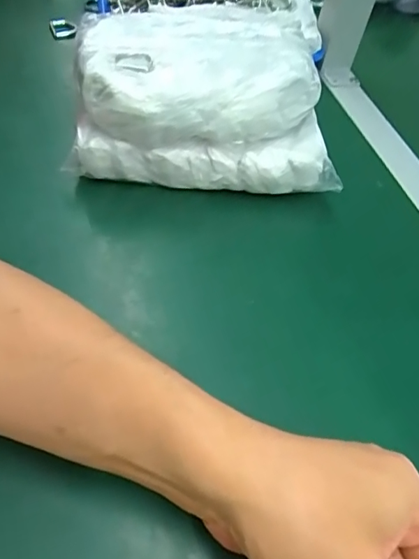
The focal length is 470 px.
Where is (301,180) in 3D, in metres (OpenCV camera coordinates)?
(0.077, -0.083, 0.399)

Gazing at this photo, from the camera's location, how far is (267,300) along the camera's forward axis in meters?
0.41

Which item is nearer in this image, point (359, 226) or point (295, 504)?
point (295, 504)

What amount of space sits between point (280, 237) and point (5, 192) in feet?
0.82

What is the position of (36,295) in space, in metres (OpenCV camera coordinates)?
(-0.093, 0.008, 0.253)

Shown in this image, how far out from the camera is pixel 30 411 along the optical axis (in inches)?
8.86

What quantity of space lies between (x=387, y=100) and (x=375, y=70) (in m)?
0.07

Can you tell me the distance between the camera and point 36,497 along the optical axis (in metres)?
0.26

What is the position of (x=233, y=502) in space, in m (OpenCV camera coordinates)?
(0.010, 0.091, 0.199)

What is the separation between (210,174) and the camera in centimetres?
39.9

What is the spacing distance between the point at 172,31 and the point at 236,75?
107mm

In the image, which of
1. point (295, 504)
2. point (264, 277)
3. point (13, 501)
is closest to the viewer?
point (295, 504)

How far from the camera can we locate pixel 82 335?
0.781 ft

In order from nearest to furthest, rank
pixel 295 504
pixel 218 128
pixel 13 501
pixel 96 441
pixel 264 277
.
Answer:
pixel 295 504
pixel 96 441
pixel 13 501
pixel 218 128
pixel 264 277

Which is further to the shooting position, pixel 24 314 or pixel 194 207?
pixel 194 207

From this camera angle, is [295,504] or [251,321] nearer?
[295,504]

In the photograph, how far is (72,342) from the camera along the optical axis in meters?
0.23

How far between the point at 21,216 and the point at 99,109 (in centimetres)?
12.7

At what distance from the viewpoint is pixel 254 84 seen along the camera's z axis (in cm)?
36.9

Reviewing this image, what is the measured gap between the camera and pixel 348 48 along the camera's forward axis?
535mm

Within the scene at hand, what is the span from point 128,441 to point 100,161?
24.5cm

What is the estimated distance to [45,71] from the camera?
0.48 m

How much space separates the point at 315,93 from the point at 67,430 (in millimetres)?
316
